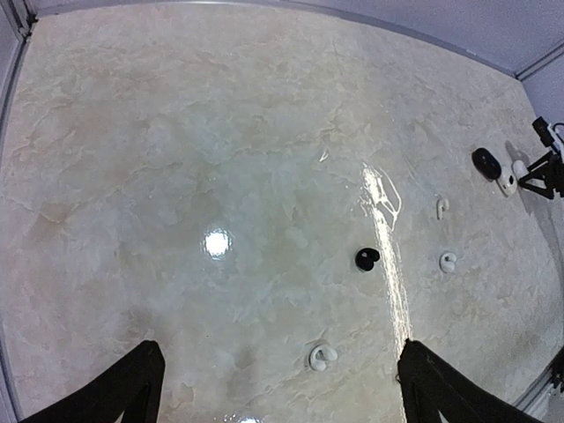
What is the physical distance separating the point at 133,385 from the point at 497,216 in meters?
0.538

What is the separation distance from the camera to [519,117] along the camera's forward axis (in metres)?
0.549

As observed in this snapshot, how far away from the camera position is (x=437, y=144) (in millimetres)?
402

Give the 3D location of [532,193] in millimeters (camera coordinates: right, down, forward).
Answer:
(543, -30, 484)

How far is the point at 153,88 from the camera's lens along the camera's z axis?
0.291 meters

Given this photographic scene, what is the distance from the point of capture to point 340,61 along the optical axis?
1.257 feet

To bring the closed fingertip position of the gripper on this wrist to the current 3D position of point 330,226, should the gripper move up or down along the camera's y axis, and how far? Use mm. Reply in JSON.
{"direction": "up", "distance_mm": 32}

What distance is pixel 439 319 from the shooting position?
32.8cm

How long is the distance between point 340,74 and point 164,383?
41.6cm

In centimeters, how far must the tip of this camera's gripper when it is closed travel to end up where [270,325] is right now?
18.6

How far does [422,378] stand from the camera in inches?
2.97

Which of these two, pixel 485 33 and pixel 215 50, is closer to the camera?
pixel 215 50

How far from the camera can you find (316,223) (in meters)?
0.309

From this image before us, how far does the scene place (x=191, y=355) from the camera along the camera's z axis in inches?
9.44

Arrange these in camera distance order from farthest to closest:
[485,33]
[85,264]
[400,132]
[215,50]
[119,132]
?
[485,33] > [400,132] > [215,50] > [119,132] > [85,264]

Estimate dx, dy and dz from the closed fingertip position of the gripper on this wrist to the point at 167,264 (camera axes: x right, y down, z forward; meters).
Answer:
(-0.101, -0.001, 0.162)

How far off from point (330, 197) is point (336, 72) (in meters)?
0.181

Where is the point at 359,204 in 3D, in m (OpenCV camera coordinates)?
(0.090, -0.003, 0.330)

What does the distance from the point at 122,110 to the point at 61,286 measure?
186 millimetres

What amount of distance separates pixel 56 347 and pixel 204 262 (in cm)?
16.9

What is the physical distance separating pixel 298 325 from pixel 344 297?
0.189ft

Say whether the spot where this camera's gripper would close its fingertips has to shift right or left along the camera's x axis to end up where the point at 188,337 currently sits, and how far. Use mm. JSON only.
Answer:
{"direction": "left", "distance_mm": 82}

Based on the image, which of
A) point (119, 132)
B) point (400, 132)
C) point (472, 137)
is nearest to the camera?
point (119, 132)

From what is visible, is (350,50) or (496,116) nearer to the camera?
(350,50)

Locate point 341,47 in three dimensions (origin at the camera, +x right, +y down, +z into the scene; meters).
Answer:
(0.091, -0.235, 0.392)

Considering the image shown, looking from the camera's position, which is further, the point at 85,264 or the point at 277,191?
the point at 277,191

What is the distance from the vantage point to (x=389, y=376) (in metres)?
0.290
